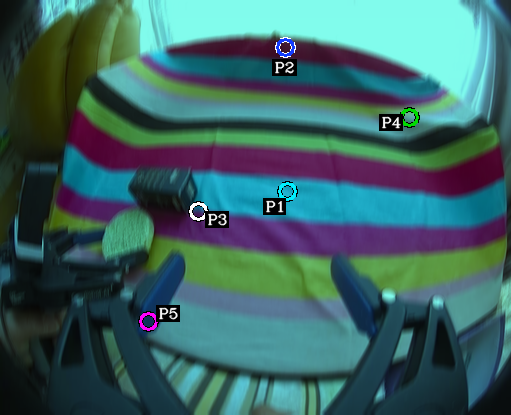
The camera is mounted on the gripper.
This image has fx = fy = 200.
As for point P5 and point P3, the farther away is point P3.
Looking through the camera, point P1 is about 246 mm away.
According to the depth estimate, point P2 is 383 mm from the camera.
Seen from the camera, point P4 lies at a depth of 320 mm.
